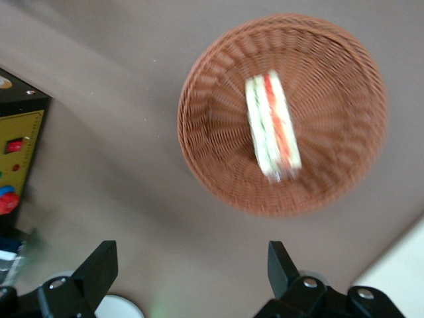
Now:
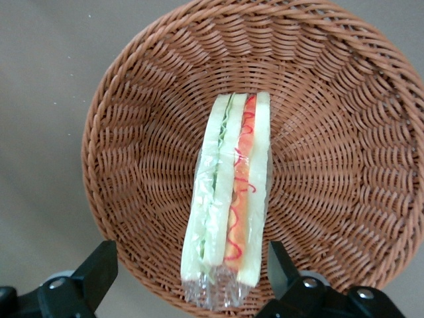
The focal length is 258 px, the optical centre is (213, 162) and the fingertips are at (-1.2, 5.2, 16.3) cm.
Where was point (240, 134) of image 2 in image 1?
[267, 97]
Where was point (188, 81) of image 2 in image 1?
[225, 79]
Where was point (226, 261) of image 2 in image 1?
[283, 157]
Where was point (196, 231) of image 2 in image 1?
[262, 146]
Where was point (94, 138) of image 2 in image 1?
[185, 127]
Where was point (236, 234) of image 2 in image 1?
[283, 145]
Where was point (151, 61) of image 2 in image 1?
[204, 75]
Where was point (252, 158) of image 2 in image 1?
[277, 108]
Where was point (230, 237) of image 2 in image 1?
[280, 146]
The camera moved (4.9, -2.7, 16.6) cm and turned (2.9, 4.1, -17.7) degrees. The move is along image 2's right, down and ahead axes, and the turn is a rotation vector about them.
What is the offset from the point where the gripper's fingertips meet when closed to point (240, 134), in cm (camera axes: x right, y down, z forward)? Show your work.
Same point in image 1: (267, 97)
Lens distortion: small
Without the rotation = (267, 97) rotated by (-2.9, -4.1, 17.7) degrees = (263, 128)
Shift in x = 263 - 240 = 23 px
Pixels from centre = 263 - 213 = 50 px
Depth = (focal length × move right - pixels from centre × move ahead) / shift = (258 × 4.9 - 50 × 16.6) / 23 = (1264.2 - 830) / 23 = 434.2 / 23 = 18.9 cm
Right of the camera = (x - centre x) × depth / focal length = (240 - 213) × 18.9 / 258 = 2.0 cm
Down from the camera = (y - centre y) × depth / focal length = (134 - 162) × 18.9 / 258 = -2.1 cm
From the fingertips = (right, down, depth) - fingertips = (2.0, -2.1, 18.9) - (-1.2, 5.2, 16.3) = (3.2, -7.3, 2.6) cm
Between the fingers? no
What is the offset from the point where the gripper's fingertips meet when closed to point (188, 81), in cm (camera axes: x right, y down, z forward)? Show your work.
Same point in image 1: (225, 79)
Lens distortion: small
Without the rotation = (225, 79) rotated by (-2.9, -4.1, 17.7) degrees = (229, 98)
Shift in x = 229 - 188 = 41 px
Pixels from centre = 229 - 213 = 16 px
Depth = (focal length × move right - pixels from centre × move ahead) / shift = (258 × 4.9 - 16 × 16.6) / 41 = (1264.2 - 265.6) / 41 = 998.6 / 41 = 24.4 cm
Right of the camera = (x - centre x) × depth / focal length = (188 - 213) × 24.4 / 258 = -2.4 cm
Down from the camera = (y - centre y) × depth / focal length = (81 - 162) × 24.4 / 258 = -7.7 cm
From the fingertips = (right, down, depth) - fingertips = (-2.4, -7.7, 24.4) - (-1.2, 5.2, 16.3) = (-1.2, -12.9, 8.1) cm
Between the fingers? no
